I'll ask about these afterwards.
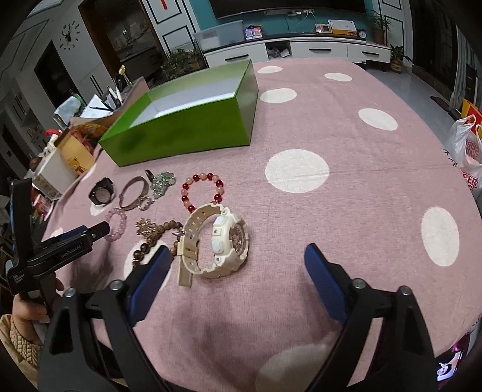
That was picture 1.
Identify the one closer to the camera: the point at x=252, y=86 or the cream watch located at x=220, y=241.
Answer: cream watch located at x=220, y=241
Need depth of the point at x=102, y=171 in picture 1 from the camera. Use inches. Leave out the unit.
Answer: 13.5
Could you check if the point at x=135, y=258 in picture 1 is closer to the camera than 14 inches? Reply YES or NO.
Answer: YES
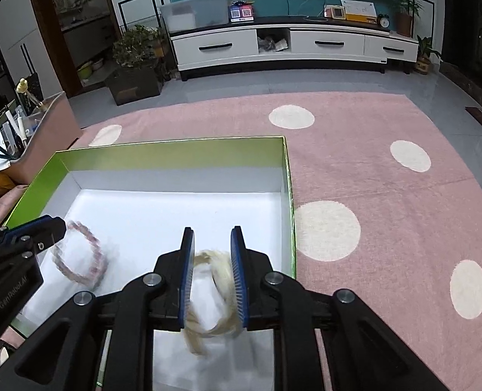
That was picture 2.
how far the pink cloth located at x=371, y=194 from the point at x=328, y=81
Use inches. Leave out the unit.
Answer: 57.6
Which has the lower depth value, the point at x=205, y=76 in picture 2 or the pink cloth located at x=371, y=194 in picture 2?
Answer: pink cloth located at x=371, y=194 in picture 2
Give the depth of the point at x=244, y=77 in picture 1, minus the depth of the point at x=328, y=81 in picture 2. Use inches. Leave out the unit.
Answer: -45.8
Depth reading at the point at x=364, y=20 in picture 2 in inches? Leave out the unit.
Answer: 53.0
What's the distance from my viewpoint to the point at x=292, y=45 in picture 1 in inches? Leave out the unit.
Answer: 50.1
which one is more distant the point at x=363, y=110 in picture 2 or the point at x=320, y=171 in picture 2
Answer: point at x=363, y=110 in picture 2
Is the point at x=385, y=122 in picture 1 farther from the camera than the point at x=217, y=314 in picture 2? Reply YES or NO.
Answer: YES
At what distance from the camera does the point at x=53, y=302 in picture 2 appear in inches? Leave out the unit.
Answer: 6.7
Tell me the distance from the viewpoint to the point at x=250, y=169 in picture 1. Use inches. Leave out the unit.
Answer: 8.5
